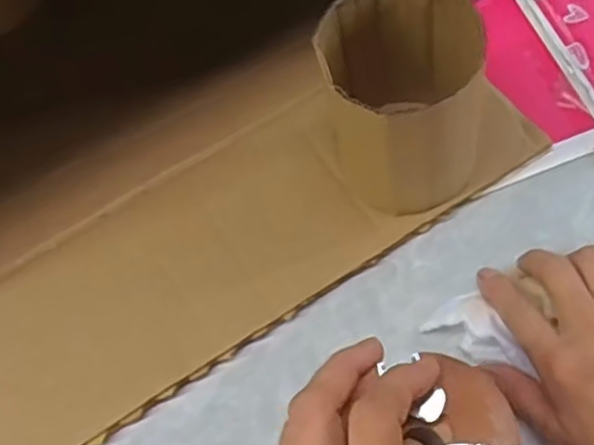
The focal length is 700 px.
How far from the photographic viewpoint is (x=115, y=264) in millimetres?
439

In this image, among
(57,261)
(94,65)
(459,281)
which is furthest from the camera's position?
(94,65)

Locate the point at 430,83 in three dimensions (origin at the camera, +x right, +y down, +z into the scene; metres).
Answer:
(0.082, -0.086, 0.423)

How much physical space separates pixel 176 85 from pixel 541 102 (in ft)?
0.839

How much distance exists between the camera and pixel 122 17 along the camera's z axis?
546 millimetres

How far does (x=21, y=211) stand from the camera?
477 millimetres

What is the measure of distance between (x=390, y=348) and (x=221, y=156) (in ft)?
0.555

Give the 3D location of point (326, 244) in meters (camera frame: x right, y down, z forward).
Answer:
(0.019, 0.013, 0.426)

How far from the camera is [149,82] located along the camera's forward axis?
0.523 metres

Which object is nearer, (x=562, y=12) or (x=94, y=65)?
(x=562, y=12)

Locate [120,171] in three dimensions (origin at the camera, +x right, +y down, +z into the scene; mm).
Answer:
(-113, -33, 478)

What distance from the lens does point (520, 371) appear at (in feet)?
1.180

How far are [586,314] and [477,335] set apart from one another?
6.1cm

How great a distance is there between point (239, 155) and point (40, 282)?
14.2 cm

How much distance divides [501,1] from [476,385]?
0.320 m

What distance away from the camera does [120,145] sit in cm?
49.4

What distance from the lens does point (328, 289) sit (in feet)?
1.356

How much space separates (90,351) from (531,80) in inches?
12.85

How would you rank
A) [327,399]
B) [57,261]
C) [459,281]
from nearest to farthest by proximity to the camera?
[327,399], [459,281], [57,261]

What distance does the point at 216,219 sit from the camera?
1.453 feet

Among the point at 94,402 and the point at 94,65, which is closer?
the point at 94,402

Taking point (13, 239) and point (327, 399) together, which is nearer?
point (327, 399)

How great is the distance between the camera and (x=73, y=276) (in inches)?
17.39
